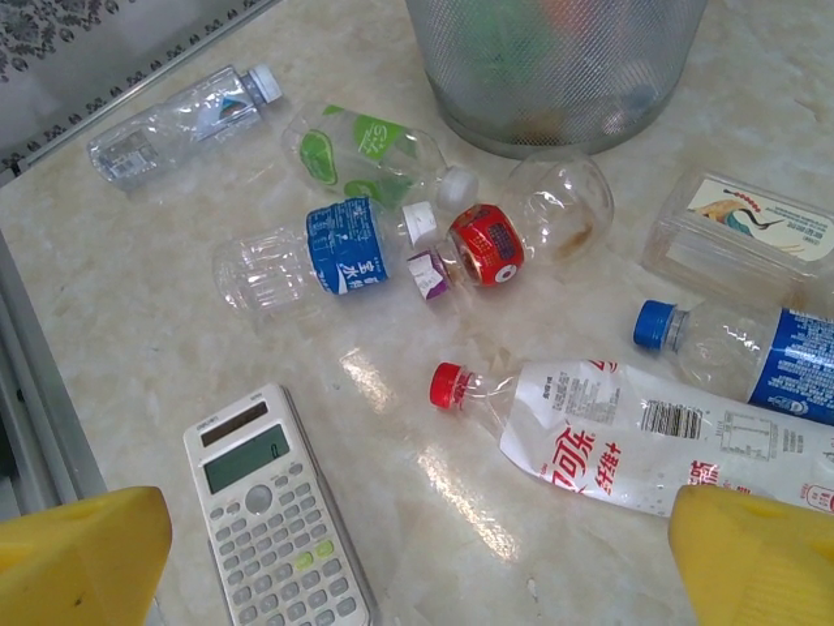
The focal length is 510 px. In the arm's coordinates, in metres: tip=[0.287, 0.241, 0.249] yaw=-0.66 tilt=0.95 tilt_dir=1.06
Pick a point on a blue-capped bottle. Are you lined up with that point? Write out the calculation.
Blue-capped bottle: at (769, 359)
Where the gripper would land, going straight down: (497, 565)
Error right in the picture ≈ 0.154 m
Error up in the picture ≈ 0.095 m
Picture right, in the arm's axes = (cos(yaw), sin(yaw)) = (cos(-0.66), sin(-0.66)) = (0.790, -0.613)
Picture up, in the arm's axes = (-sin(yaw), cos(yaw)) = (0.613, 0.790)
Move = error right · picture right + error up · picture up = 0.154 · (0.790, -0.613) + 0.095 · (0.613, 0.790) = (0.180, -0.019) m
New position = tip + move = (0.287, 0.241) + (0.180, -0.019) = (0.467, 0.222) m
Length of the move = √(0.180² + (-0.019)²) = 0.181 m
Lined up (within 0.02 m)? 0.181 ≥ 0.02, so no
